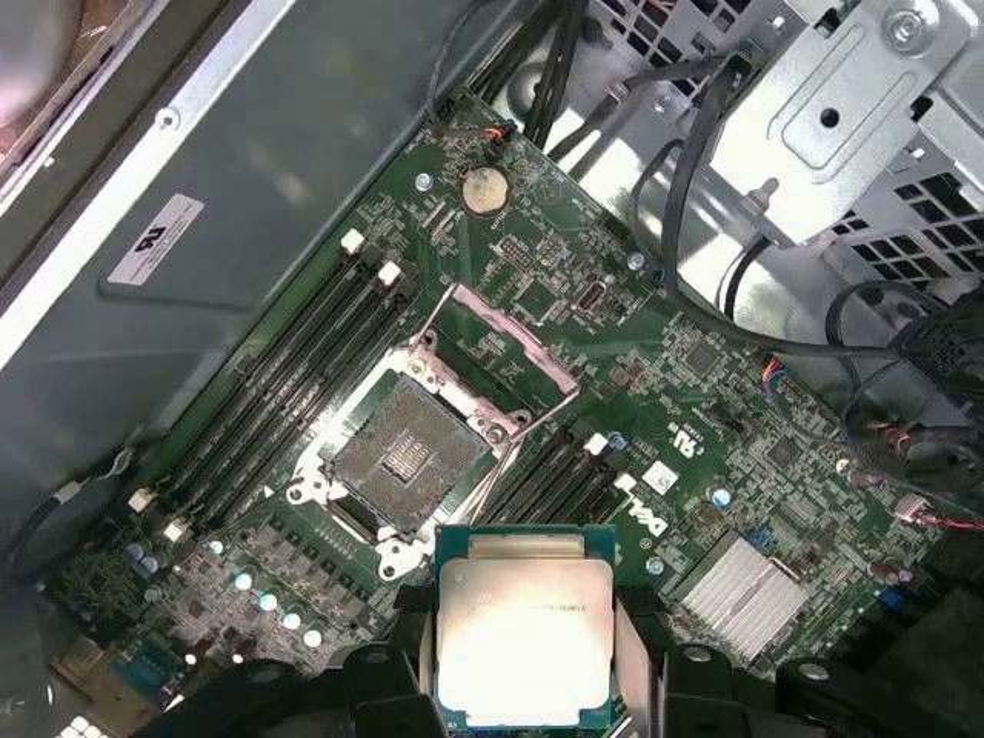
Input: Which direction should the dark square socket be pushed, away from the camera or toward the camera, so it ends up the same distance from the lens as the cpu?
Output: Toward the camera.
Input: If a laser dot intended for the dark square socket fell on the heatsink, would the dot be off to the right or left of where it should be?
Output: Right.
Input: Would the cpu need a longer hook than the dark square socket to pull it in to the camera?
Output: No.
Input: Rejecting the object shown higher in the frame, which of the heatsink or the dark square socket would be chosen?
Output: The heatsink.
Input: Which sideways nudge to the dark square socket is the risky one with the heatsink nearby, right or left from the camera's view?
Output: Right.
